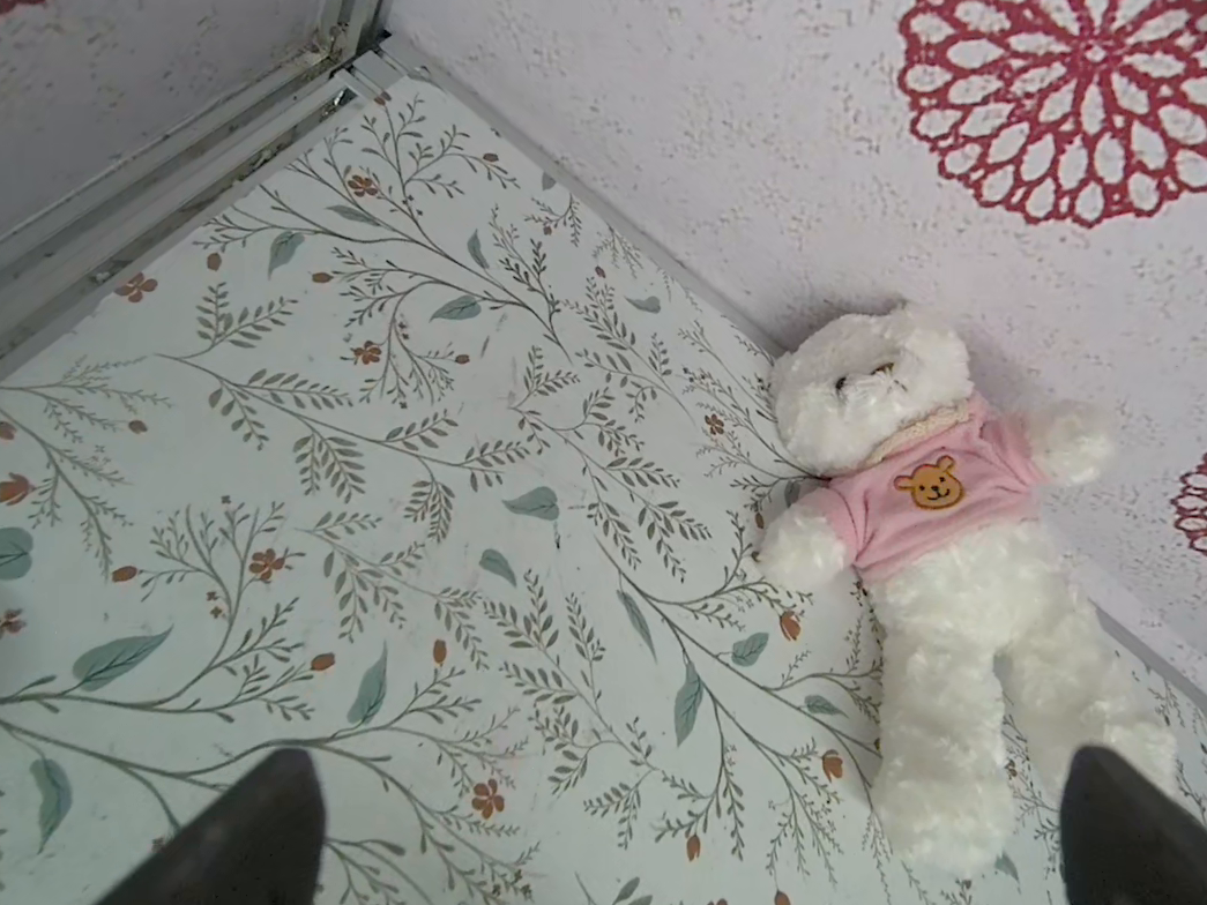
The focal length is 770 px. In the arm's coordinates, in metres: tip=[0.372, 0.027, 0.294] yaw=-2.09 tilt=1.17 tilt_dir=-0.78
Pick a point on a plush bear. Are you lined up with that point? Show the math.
Plush bear: pixel (922, 510)
Where the gripper would land, going straight down: (315, 896)
Gap right in the picture: about 0.276 m
Gap up in the picture: about 0.183 m
Picture right, in the arm's axes = (cos(yaw), sin(yaw)) = (cos(-2.09), sin(-2.09)) = (-0.496, -0.868)
Picture up, in the arm's axes = (-sin(yaw), cos(yaw)) = (0.868, -0.496)
Move = gap right * picture right + gap up * picture up = 0.276 * (-0.496, -0.868) + 0.183 * (0.868, -0.496) = (0.022, -0.330) m
Target = tip + move = (0.372, 0.027) + (0.022, -0.330) = (0.394, -0.303) m
Distance to move = sqrt(0.022^2 + (-0.330)^2) = 0.331 m
Lined up (within 0.02 m)? 0.331 >= 0.02, so no
